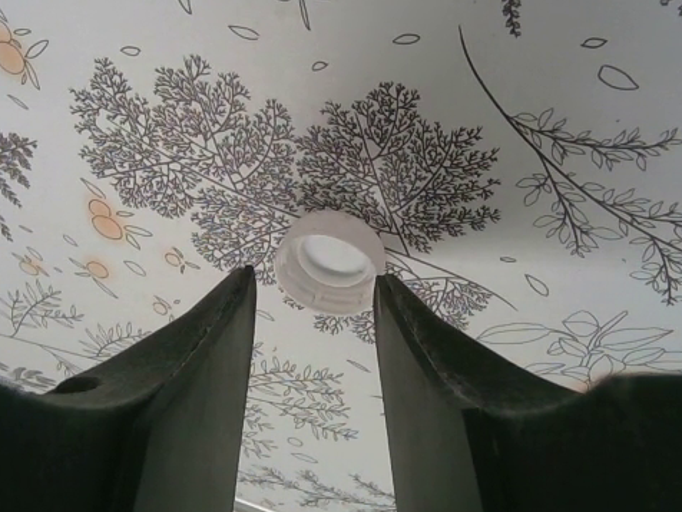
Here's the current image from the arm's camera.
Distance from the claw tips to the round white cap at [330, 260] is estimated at 1.7 cm.
